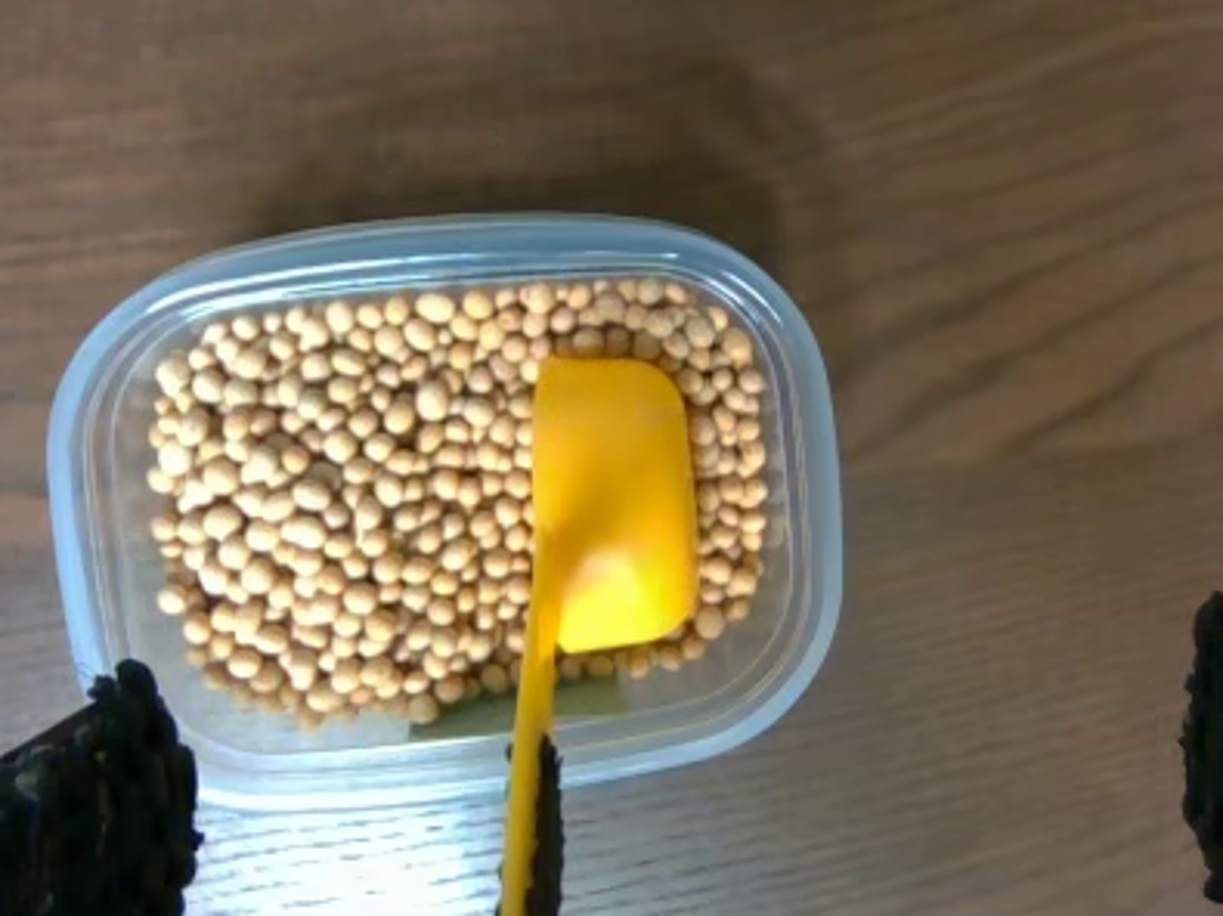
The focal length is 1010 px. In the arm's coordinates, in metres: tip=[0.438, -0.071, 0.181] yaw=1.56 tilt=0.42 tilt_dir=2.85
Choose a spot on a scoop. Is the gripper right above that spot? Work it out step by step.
Scoop: pixel (614, 462)
Where the gripper would land: (583, 532)
Offset right in the image ≈ 0.006 m
Offset up in the image ≈ 0.014 m
Image right, in the arm's axes = (cos(yaw), sin(yaw)) = (cos(1.56), sin(1.56)) = (0.011, 1.000)
Image up, in the arm's axes = (-sin(yaw), cos(yaw)) = (-1.000, 0.011)
Move = offset right × image right + offset up × image up = 0.006 × (0.011, 1.000) + 0.014 × (-1.000, 0.011) = (-0.014, 0.006) m
Target = tip + move = (0.438, -0.071) + (-0.014, 0.006) = (0.424, -0.065) m
Distance to move = √((-0.014)² + 0.006²) = 0.015 m
Lined up (within 0.02 m)? 0.015 < 0.02, so yes
